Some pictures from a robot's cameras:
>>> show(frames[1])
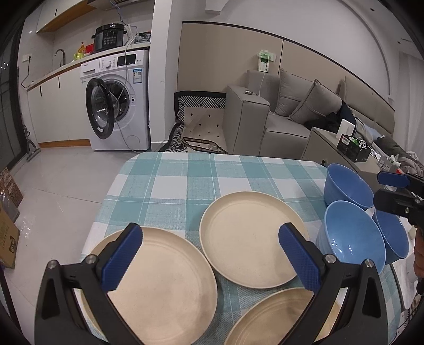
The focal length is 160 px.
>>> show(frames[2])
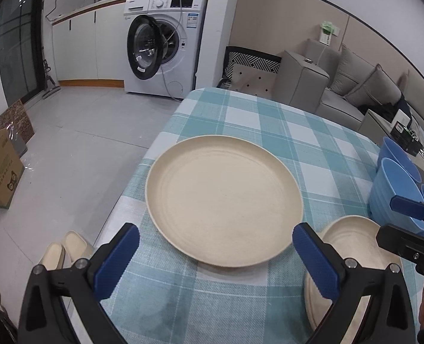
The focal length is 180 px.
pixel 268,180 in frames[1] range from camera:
16.0 in
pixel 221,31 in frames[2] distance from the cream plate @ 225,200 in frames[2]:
47.2 in
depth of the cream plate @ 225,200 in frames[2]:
9.0 in
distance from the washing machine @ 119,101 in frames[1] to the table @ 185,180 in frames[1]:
41.6 in
